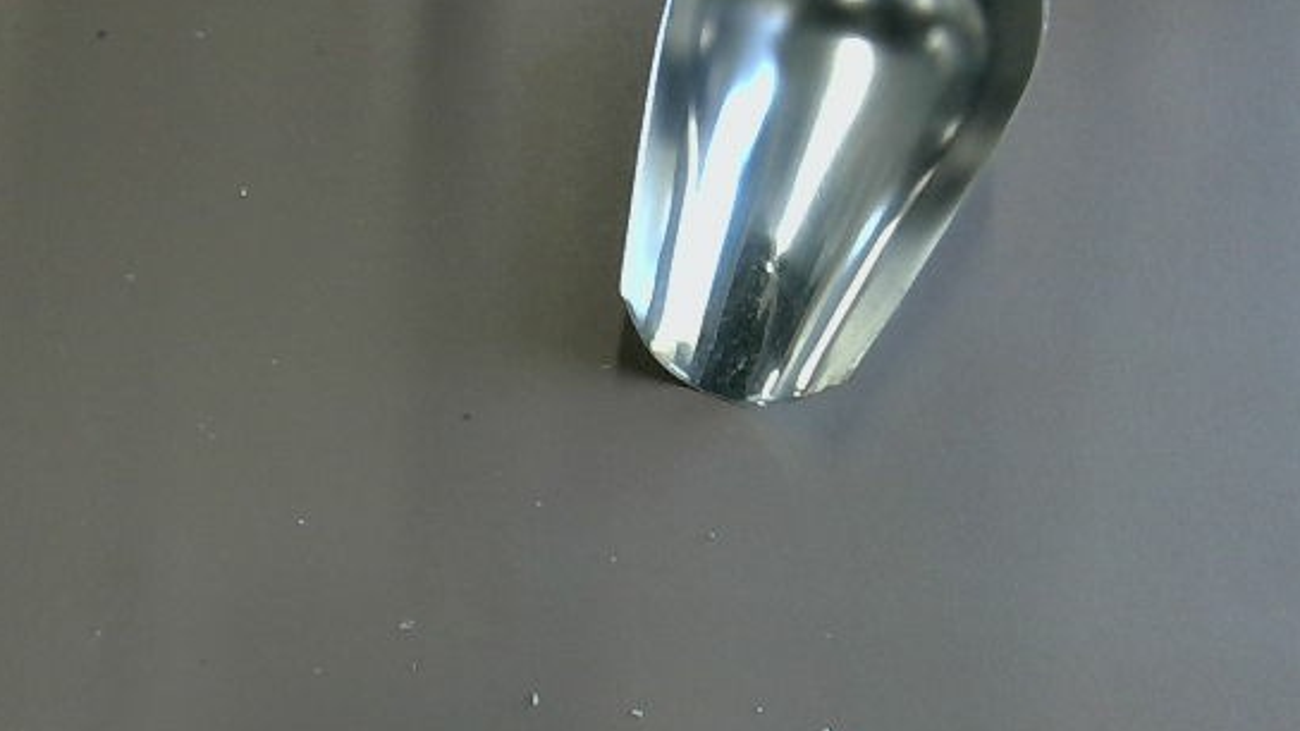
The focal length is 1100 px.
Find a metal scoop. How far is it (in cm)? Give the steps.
Pixel: (849, 56)
Edge pixels: (647, 115), (974, 174)
Size in pixels = sqrt((974 - 647)**2 + (174 - 115)**2) = 332 px
Real size ~ 9.0 cm
Depth = focal length * real size / size in pixels = 1100 * 9.0 / 332 = 29.8 cm
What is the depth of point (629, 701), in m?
0.31
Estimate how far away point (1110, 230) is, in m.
0.32
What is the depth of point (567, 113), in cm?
33.2
